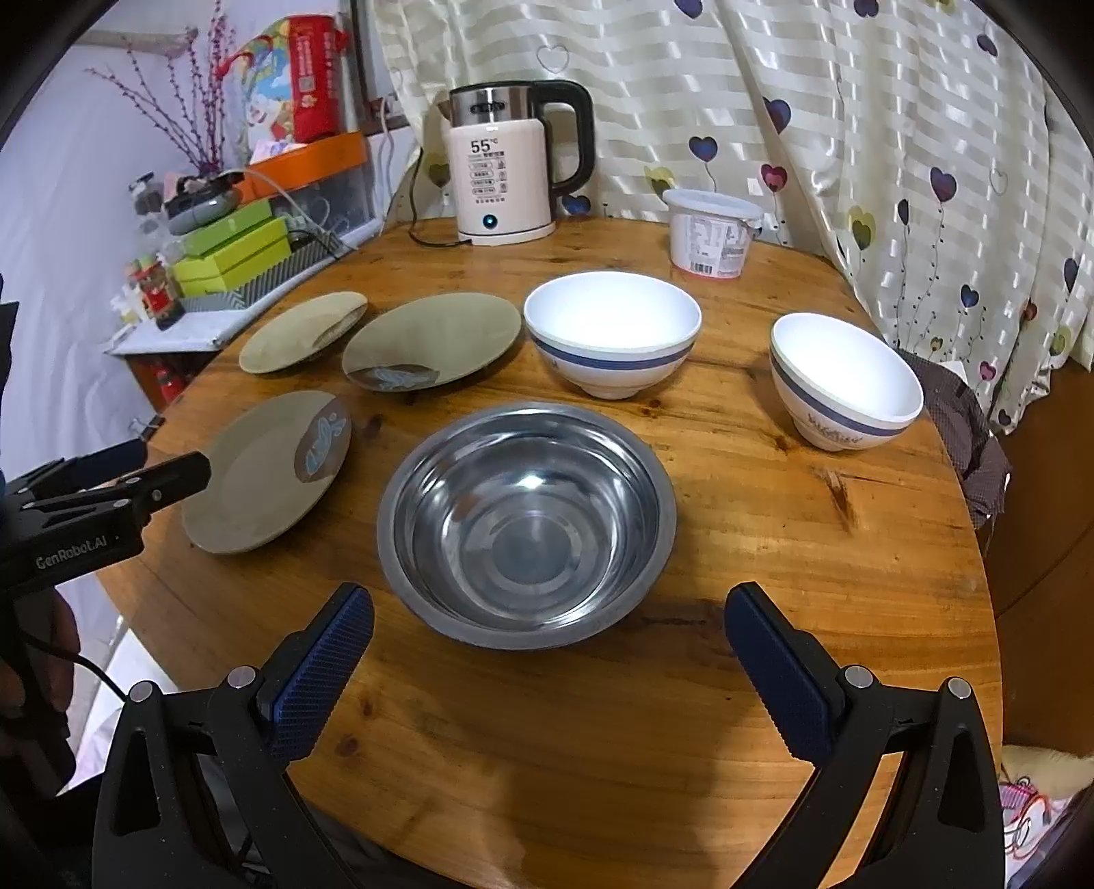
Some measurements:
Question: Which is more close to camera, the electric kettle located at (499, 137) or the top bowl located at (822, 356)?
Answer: top bowl

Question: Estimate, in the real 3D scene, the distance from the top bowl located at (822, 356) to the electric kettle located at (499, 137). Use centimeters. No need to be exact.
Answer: 45

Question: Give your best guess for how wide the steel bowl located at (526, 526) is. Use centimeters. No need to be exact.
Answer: 13

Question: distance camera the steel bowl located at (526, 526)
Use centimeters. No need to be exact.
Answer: 21

